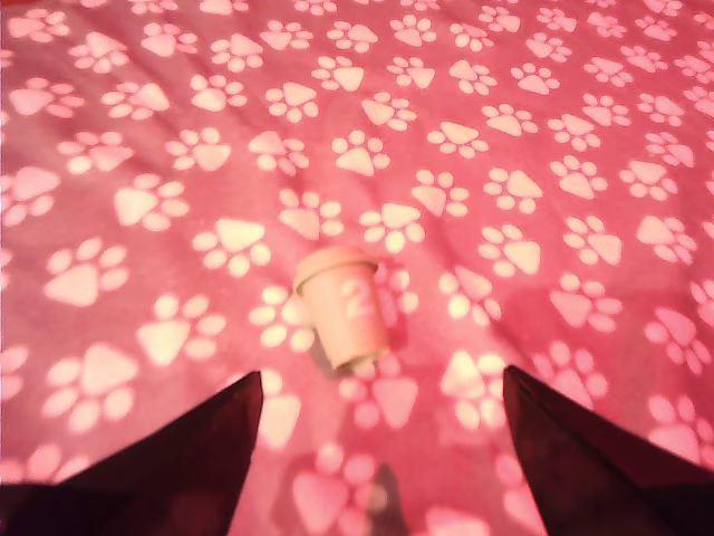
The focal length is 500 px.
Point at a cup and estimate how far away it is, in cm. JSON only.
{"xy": [336, 285], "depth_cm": 19.4}
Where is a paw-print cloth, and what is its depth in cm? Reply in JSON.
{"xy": [511, 150], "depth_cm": 29.6}
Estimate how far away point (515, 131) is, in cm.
30.6
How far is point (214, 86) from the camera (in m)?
0.29
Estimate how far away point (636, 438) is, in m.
0.09
